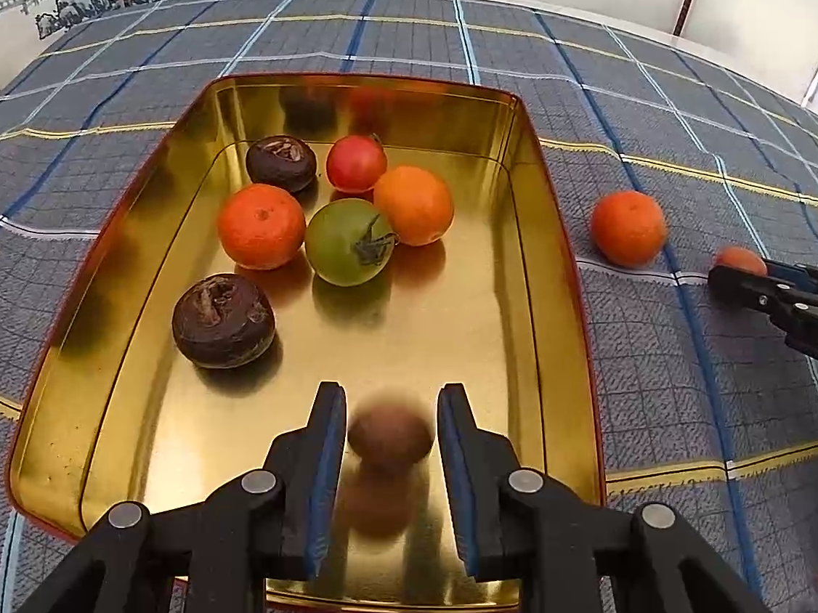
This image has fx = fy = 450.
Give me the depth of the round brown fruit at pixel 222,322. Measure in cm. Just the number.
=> 15.6
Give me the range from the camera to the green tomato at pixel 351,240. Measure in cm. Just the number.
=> 17.6
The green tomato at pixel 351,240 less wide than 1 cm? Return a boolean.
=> False
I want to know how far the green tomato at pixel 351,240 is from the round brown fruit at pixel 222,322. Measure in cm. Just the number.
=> 5.9
